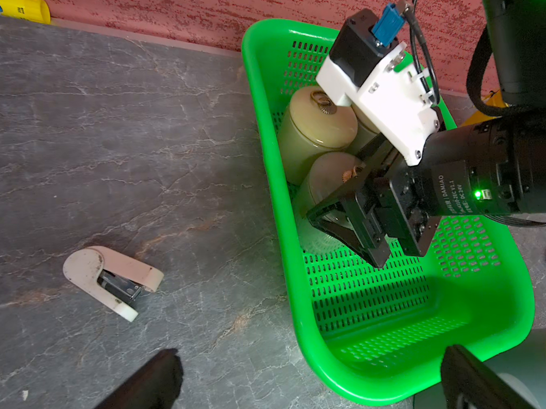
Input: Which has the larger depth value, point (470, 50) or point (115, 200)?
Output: As for point (470, 50) and point (115, 200), the farther away is point (470, 50).
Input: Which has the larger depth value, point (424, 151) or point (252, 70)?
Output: As for point (424, 151) and point (252, 70), the farther away is point (252, 70).
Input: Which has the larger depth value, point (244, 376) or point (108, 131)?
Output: As for point (244, 376) and point (108, 131), the farther away is point (108, 131).
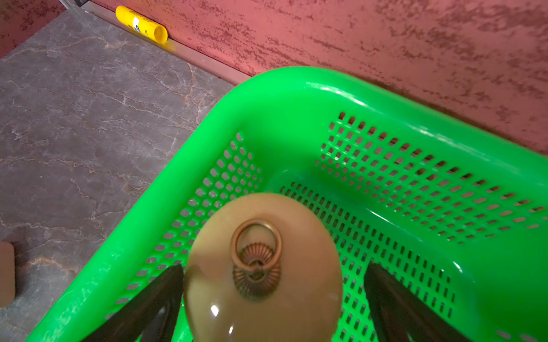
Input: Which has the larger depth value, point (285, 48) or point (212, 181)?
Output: As for point (285, 48) and point (212, 181), the farther away is point (285, 48).
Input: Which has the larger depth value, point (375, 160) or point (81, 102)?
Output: As for point (375, 160) and point (81, 102), the farther away is point (81, 102).
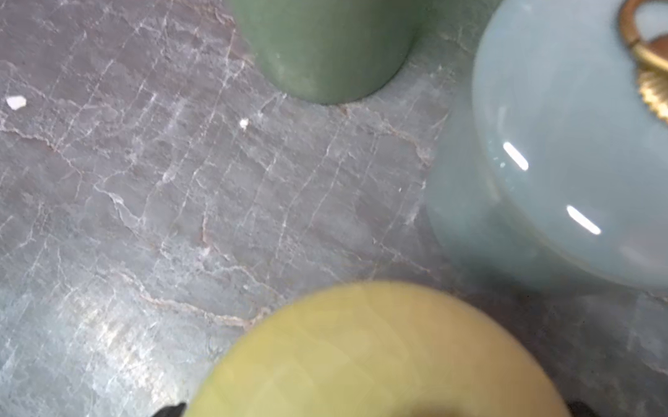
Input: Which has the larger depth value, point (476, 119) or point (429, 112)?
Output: As for point (476, 119) and point (429, 112), the farther away is point (429, 112).
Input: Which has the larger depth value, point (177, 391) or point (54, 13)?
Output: As for point (177, 391) and point (54, 13), the farther away is point (54, 13).
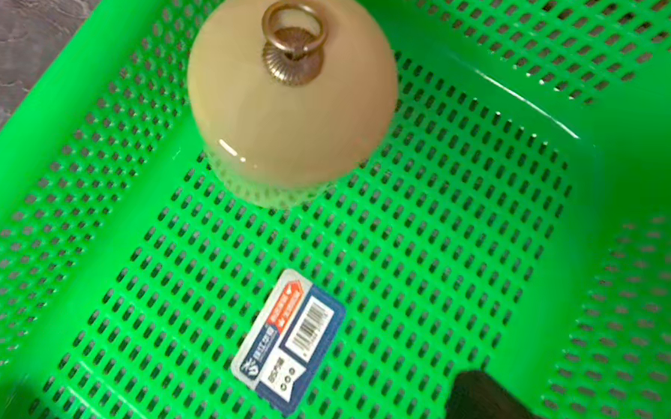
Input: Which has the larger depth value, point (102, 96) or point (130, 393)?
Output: As for point (102, 96) and point (130, 393), the farther away is point (130, 393).
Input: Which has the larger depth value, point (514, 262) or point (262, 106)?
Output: As for point (514, 262) and point (262, 106), the farther away is point (514, 262).
